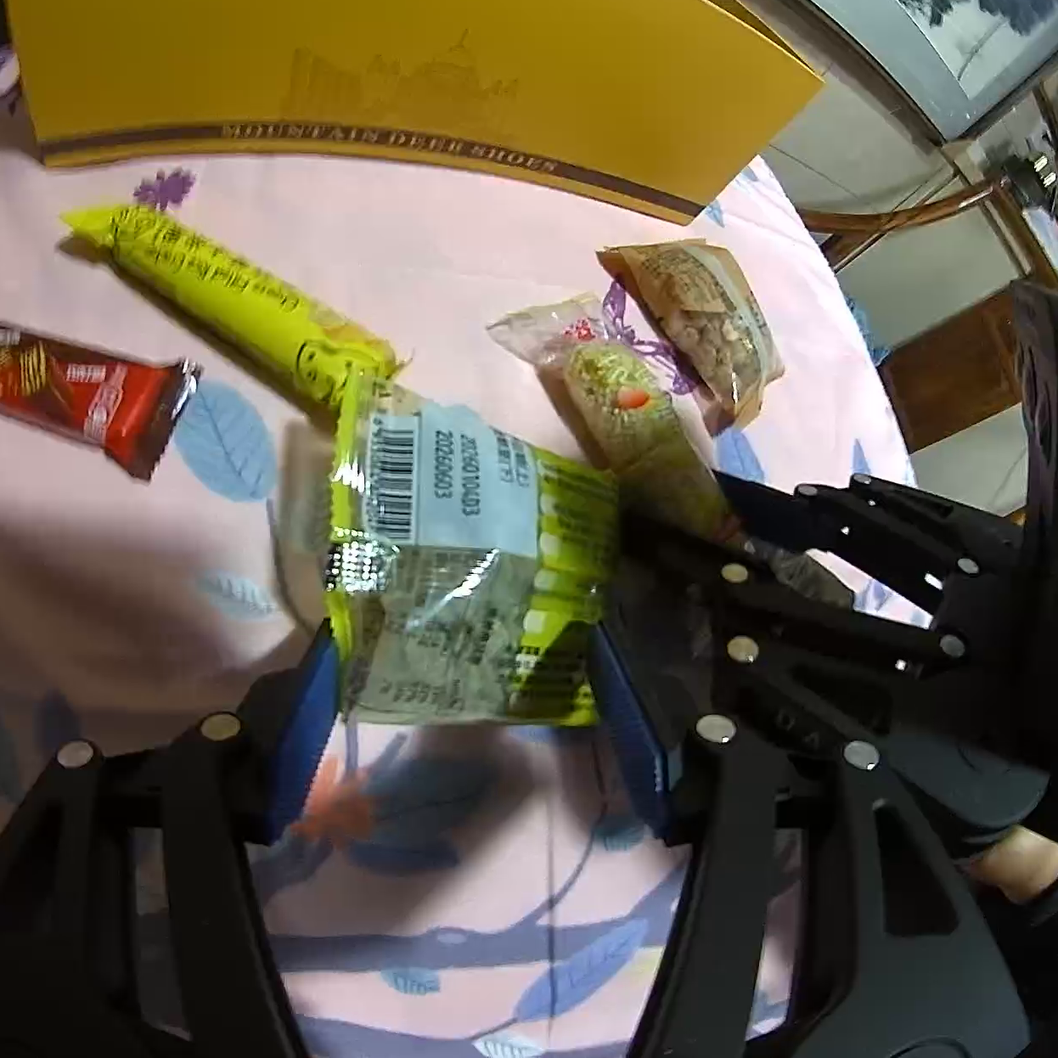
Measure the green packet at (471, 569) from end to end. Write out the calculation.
Physical size ≈ 7.0 cm
Edge pixels: (465, 721), (478, 416)
Size in the image = √((478 − 465)² + (721 − 416)²) = 305 px
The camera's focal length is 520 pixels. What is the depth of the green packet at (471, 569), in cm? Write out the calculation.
Depth = focal length × physical size / size in the image = 520 × 7.0 / 305 = 11.9 cm
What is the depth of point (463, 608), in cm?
10.8
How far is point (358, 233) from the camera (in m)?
0.17
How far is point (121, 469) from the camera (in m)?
0.12
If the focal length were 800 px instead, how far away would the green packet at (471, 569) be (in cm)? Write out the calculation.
Depth = focal length × physical size / size in the image = 800 × 7.0 / 305 = 18.4 cm
